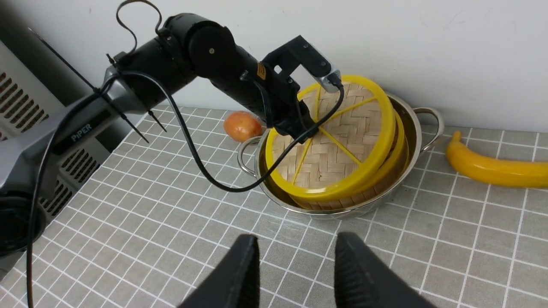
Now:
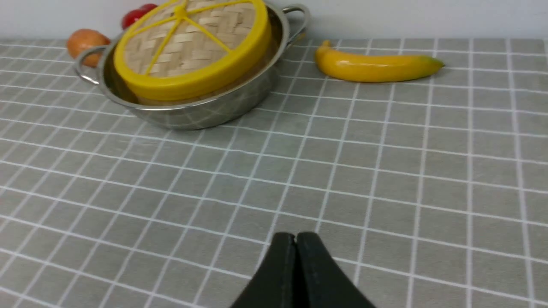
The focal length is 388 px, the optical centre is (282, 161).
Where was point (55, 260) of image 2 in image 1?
out of view
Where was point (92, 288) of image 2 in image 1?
out of view
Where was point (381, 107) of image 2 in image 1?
[513, 214]
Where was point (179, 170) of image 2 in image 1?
[322, 259]
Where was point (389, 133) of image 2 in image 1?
[521, 247]
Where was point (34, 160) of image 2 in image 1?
[206, 232]
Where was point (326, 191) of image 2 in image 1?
[457, 303]
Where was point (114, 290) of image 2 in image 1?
out of view
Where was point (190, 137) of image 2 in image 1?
[330, 227]
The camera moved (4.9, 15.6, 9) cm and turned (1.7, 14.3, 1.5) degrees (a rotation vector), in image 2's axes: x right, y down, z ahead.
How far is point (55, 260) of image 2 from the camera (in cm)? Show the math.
Same point in image 1: out of view, so can't triangulate
Estimated depth ≈ 43.3 cm
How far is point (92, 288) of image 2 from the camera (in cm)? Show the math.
Same point in image 1: out of view, so can't triangulate
Estimated depth ≈ 40.2 cm
